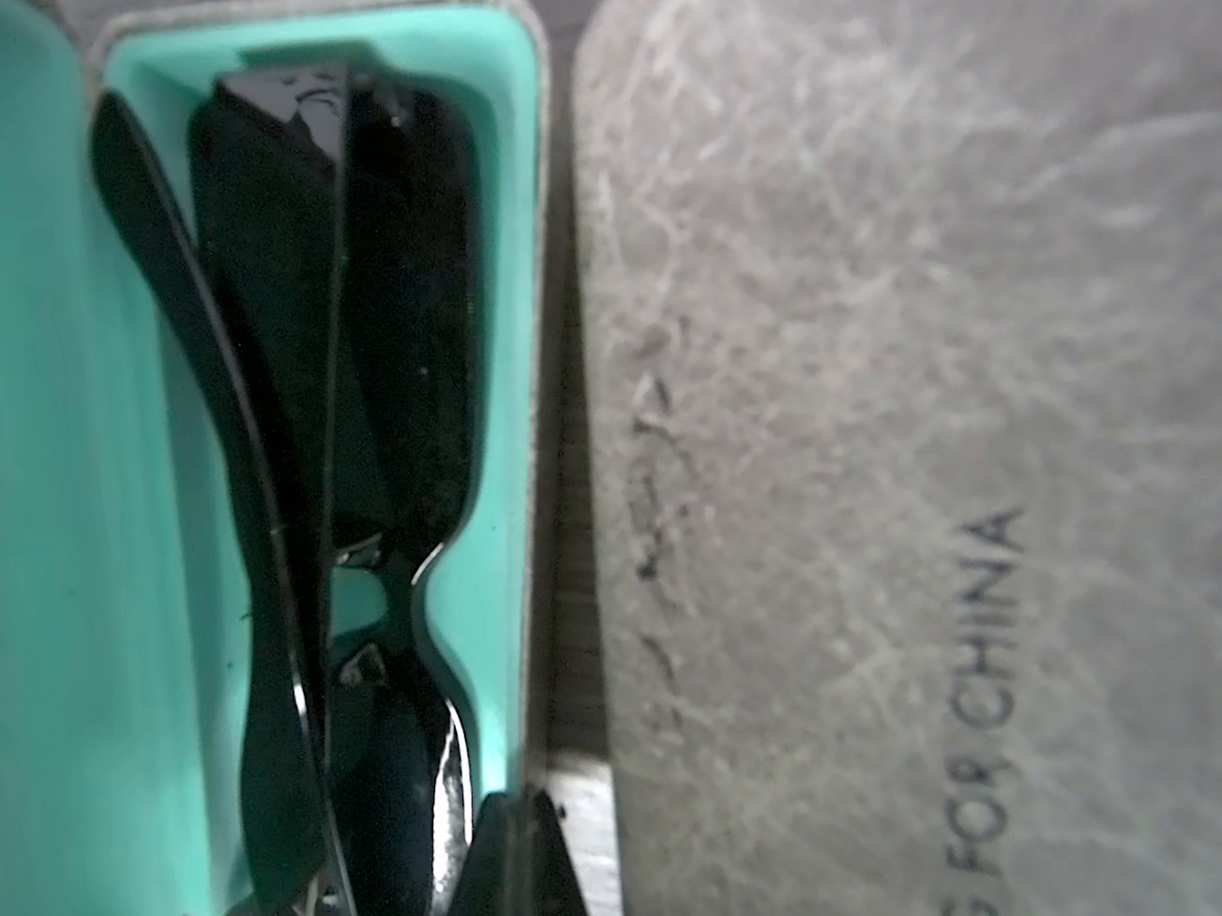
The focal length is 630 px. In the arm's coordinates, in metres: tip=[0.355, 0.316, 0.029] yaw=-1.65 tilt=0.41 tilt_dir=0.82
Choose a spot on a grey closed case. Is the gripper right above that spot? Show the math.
Grey closed case: pixel (1028, 335)
Going straight down, the gripper lands at: (566, 766)
Offset right in the picture ≈ 0.048 m
Offset up in the picture ≈ 0.068 m
Picture right, in the arm's axes = (cos(yaw), sin(yaw)) = (cos(-1.65), sin(-1.65)) = (-0.079, -0.997)
Picture up, in the arm's axes = (-sin(yaw), cos(yaw)) = (0.997, -0.079)
Move = offset right × picture right + offset up × picture up = 0.048 × (-0.079, -0.997) + 0.068 × (0.997, -0.079) = (0.064, -0.053) m
New position = tip + move = (0.355, 0.316) + (0.064, -0.053) = (0.419, 0.263) m
Length of the move = √(0.064² + (-0.053)²) = 0.083 m
Lined up (within 0.02 m)? 0.083 ≥ 0.02, so no
